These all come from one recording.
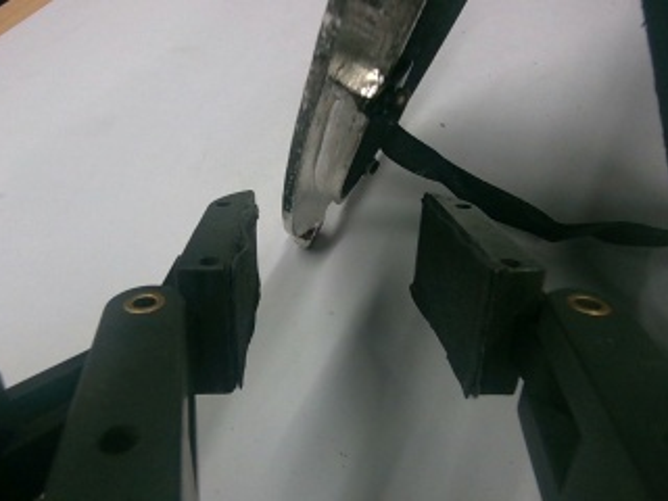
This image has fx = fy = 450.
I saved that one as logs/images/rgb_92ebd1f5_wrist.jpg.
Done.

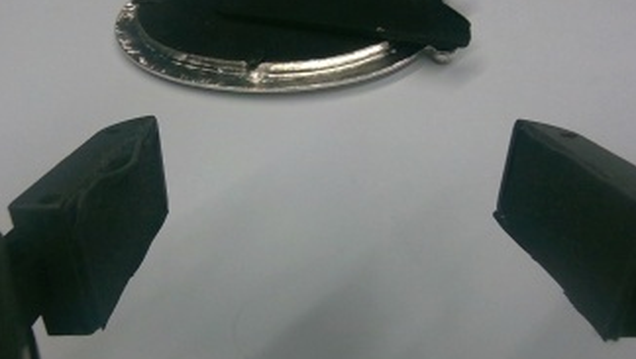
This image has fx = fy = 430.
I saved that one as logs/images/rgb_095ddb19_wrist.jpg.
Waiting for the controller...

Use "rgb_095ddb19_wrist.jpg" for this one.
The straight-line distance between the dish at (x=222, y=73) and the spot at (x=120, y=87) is 2.0 inches.
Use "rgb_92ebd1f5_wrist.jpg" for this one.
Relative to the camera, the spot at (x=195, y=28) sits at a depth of 9.9 inches.
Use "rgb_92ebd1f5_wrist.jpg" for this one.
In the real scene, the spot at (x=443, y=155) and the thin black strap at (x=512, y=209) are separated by 1.3 inches, point to point.
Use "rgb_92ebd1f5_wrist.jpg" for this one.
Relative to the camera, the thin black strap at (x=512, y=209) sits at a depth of 6.0 inches.
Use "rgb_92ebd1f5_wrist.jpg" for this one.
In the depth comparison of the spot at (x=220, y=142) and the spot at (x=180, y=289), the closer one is the spot at (x=180, y=289).
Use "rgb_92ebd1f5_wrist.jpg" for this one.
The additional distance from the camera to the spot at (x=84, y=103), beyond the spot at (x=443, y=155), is 1.9 inches.
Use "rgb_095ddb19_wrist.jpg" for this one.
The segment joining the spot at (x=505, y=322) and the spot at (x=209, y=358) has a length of 3.3 inches.
